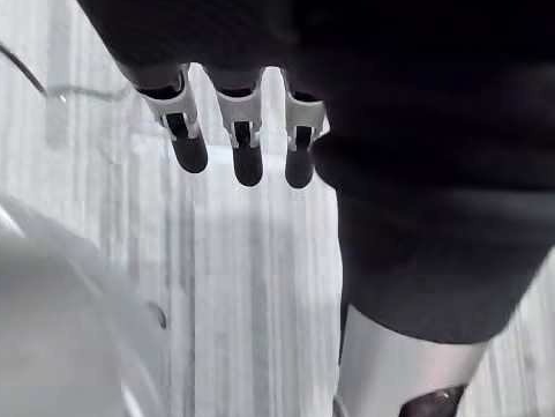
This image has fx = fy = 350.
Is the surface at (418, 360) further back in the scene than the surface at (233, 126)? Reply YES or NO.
NO.
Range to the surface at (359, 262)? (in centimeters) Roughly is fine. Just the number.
7
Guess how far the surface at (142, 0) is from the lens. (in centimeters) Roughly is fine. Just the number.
7
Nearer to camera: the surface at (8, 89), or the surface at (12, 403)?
surface at (12, 403)
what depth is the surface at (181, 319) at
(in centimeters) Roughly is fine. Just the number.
59
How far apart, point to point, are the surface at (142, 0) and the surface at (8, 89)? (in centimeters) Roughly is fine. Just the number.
66
